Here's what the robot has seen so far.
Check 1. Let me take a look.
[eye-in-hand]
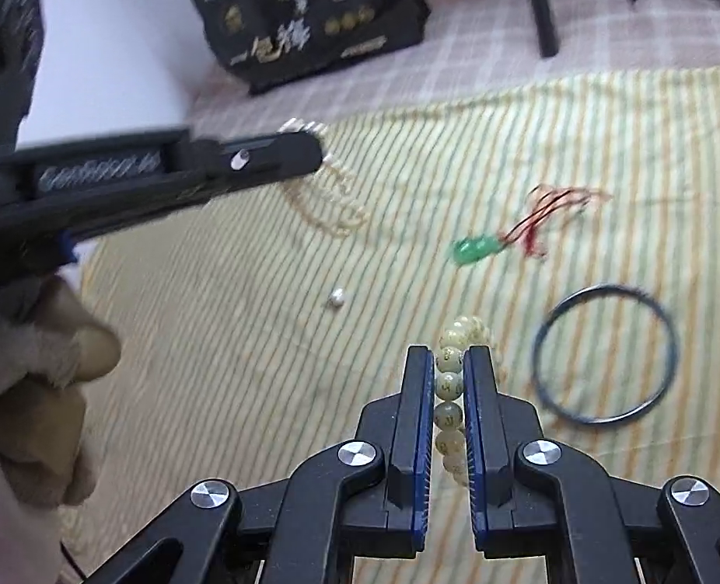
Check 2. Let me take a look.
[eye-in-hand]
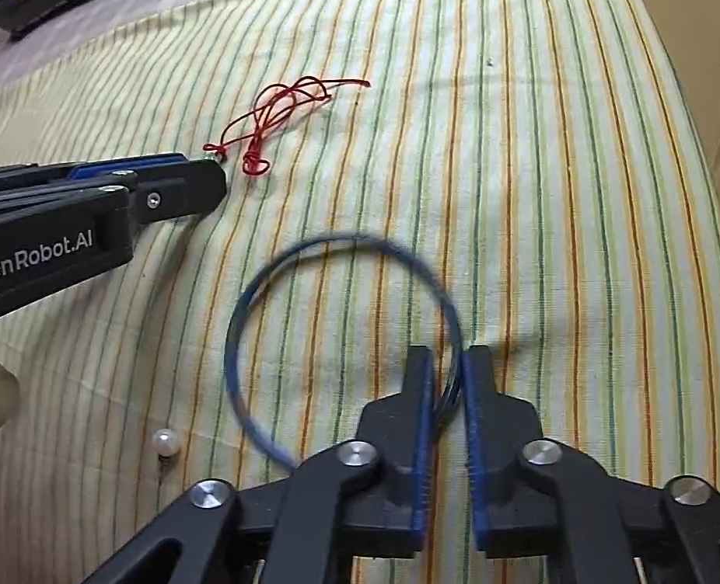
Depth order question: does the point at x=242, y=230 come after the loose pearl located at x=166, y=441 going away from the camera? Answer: Yes.
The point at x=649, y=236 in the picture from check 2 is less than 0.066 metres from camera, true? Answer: No.
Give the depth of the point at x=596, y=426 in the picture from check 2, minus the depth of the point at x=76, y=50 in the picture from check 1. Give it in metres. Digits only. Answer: -0.352
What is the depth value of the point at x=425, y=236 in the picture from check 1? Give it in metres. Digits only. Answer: 0.287
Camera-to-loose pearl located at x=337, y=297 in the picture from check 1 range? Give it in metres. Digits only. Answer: 0.298
